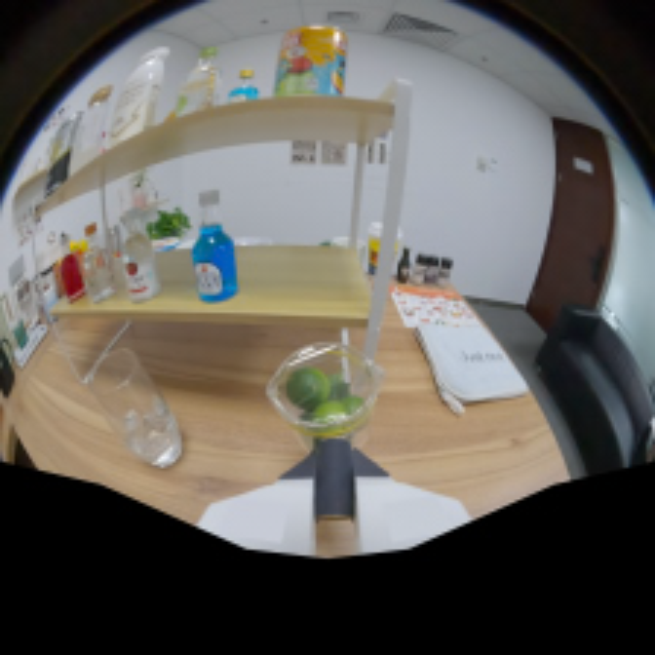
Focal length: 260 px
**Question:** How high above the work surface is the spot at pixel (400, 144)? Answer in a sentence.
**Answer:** Relative to the work surface, the height of the spot at pixel (400, 144) is 295 millimeters.

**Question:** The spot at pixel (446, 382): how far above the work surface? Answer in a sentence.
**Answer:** Relative to the work surface, the height of the spot at pixel (446, 382) is 21 millimeters.

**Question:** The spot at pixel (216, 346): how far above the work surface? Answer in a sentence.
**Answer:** The spot at pixel (216, 346) is 0 millimeters above the work surface.

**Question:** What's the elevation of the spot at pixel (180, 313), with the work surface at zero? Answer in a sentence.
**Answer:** Measured up from the work surface, the spot at pixel (180, 313) is at 157 millimeters.

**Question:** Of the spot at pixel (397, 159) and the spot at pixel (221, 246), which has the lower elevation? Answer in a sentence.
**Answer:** Of the spot at pixel (397, 159) and the spot at pixel (221, 246), the spot at pixel (221, 246) is lower.

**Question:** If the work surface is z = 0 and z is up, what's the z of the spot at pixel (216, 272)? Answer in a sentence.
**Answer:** Relative to the work surface, the height of the spot at pixel (216, 272) is 189 millimeters.

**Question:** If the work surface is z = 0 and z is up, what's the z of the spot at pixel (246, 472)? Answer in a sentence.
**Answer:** Measured up from the work surface, the spot at pixel (246, 472) is at 0 millimeters.

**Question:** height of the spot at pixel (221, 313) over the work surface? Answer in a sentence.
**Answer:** Relative to the work surface, the height of the spot at pixel (221, 313) is 158 millimeters.

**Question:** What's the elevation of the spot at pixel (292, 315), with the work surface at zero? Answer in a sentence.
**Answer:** Measured up from the work surface, the spot at pixel (292, 315) is at 158 millimeters.

